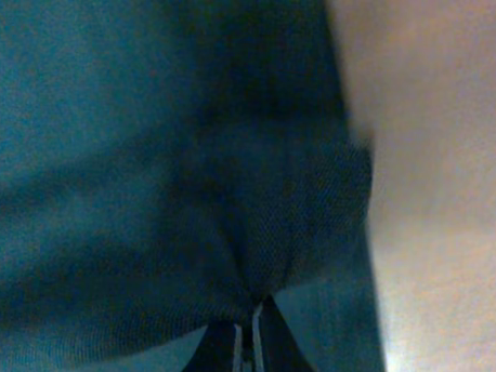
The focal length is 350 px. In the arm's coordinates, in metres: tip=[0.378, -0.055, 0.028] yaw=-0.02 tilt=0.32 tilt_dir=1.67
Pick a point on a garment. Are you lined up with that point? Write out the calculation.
Garment: at (133, 171)
Where the gripper would land: (247, 283)
Gap right in the image ≈ -0.041 m
Gap up in the image ≈ 0.039 m
Image right, in the arm's axes = (cos(yaw), sin(yaw)) = (cos(-0.02), sin(-0.02)) = (1.000, -0.020)
Image up, in the arm's axes = (-sin(yaw), cos(yaw)) = (0.020, 1.000)
Move = gap right · image right + gap up · image up = -0.041 · (1.000, -0.020) + 0.039 · (0.020, 1.000) = (-0.040, 0.040) m
Goal = tip + move = (0.378, -0.055) + (-0.040, 0.040) = (0.338, -0.015) m
Distance to move = √((-0.040)² + 0.040²) = 0.057 m
Lined up (within 0.02 m)? 0.057 ≥ 0.02, so no
